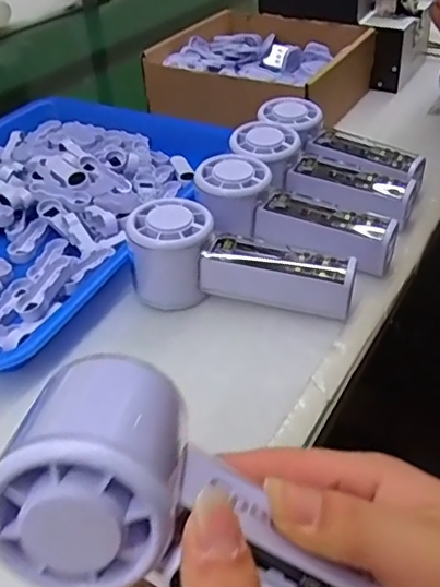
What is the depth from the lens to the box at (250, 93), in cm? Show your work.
Edges: (141, 56), (368, 86)
True size parallel to the image plane ≈ 25.5 cm
Size in the image = √((368 − 141)² + (86 − 56)²) = 229 px
Focal length ≈ 620 px
Depth = focal length × true size ÷ size in the image = 620 × 25.5 ÷ 229 = 69.0 cm
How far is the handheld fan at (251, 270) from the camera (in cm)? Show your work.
Edges: (129, 249), (356, 263)
True size parallel to the image plane ≈ 15.0 cm
Size in the image = √((356 − 129)² + (263 − 249)²) = 227 px
Depth = focal length × true size ÷ size in the image = 620 × 15.0 ÷ 227 = 41.0 cm
